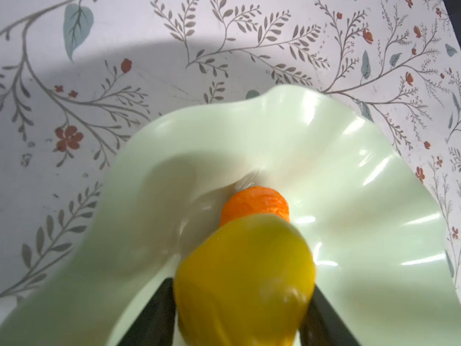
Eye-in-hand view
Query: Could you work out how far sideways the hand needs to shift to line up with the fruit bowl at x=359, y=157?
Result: 74 mm right
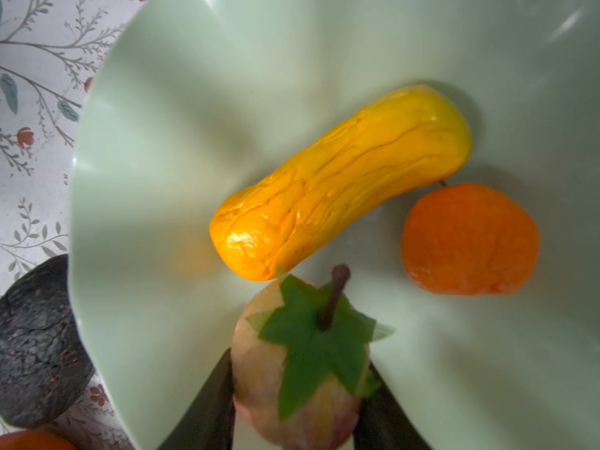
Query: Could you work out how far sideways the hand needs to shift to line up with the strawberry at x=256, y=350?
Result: 10 mm left
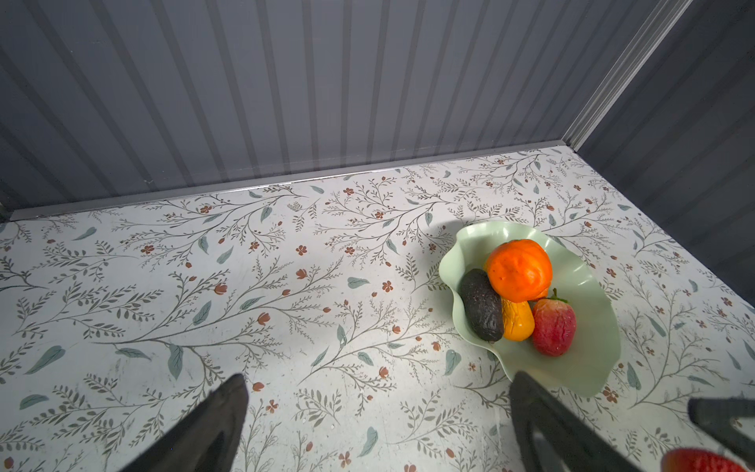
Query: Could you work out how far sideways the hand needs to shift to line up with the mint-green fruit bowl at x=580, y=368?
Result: 242 mm right
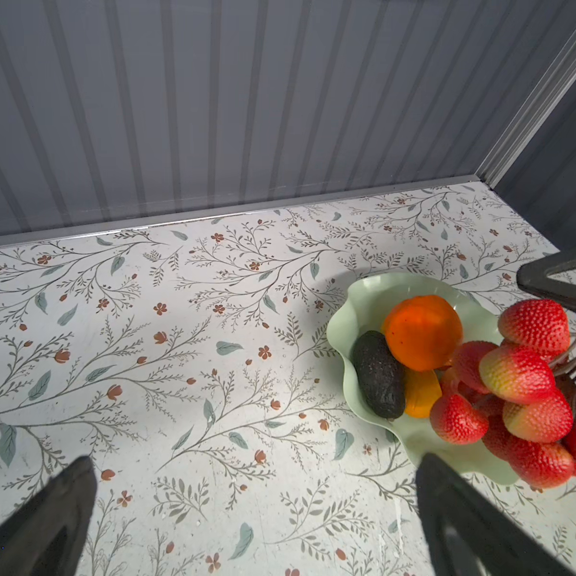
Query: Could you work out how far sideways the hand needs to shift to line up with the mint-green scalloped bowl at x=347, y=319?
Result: 109 mm right
